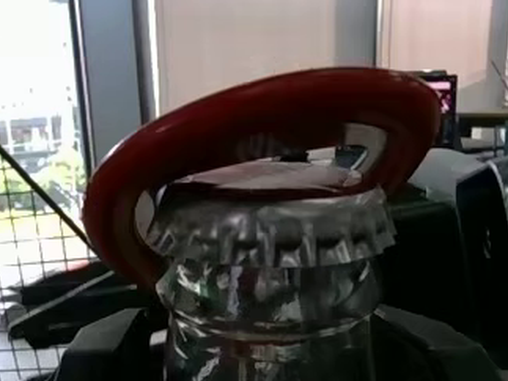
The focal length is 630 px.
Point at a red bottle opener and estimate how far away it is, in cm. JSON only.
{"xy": [305, 109], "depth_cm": 7.0}
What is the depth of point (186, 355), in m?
0.084
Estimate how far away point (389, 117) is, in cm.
7.2
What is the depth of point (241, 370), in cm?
8.0
